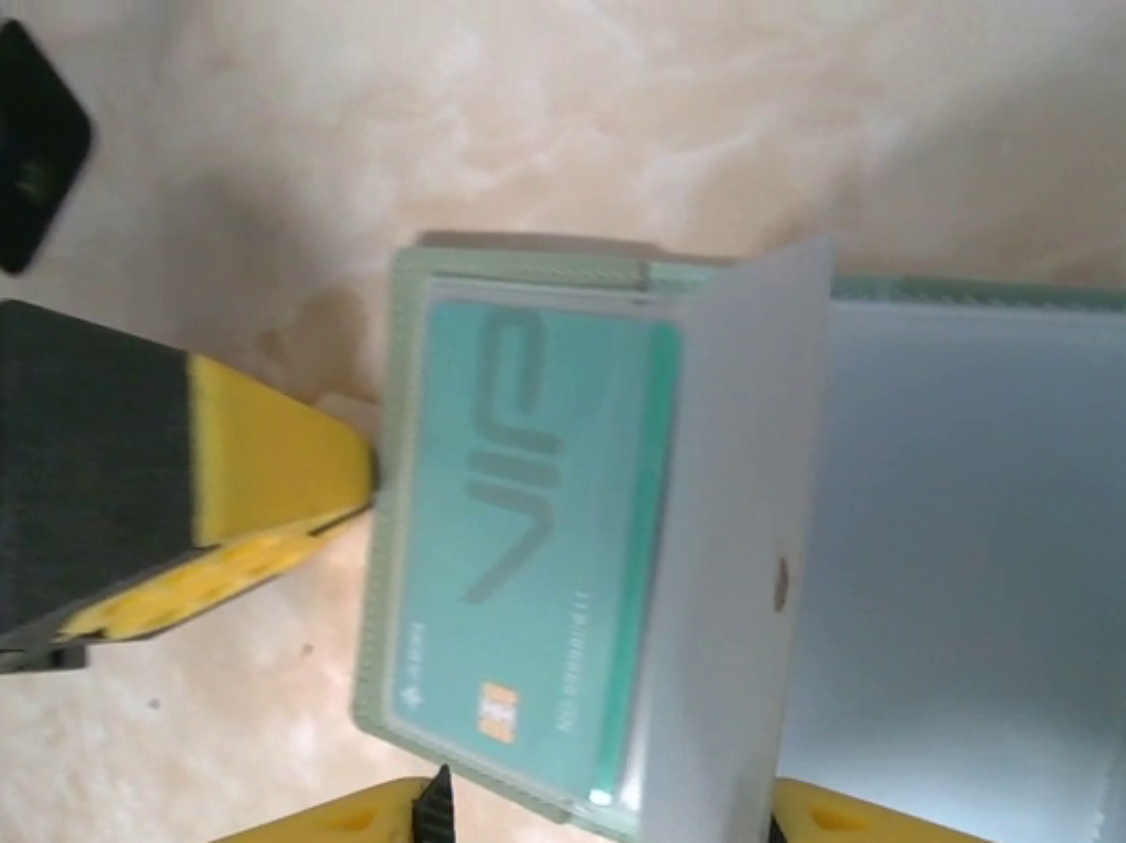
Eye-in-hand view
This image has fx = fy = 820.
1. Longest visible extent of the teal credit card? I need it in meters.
about 0.088m
